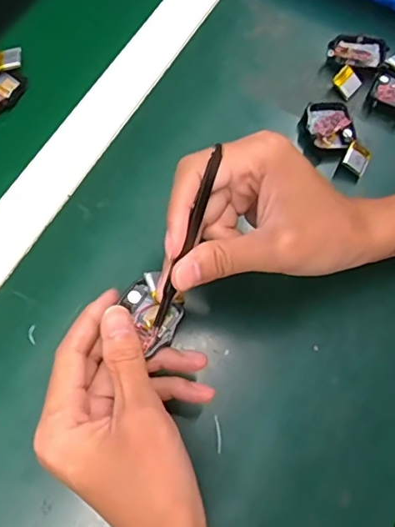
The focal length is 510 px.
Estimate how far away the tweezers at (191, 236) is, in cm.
28.5
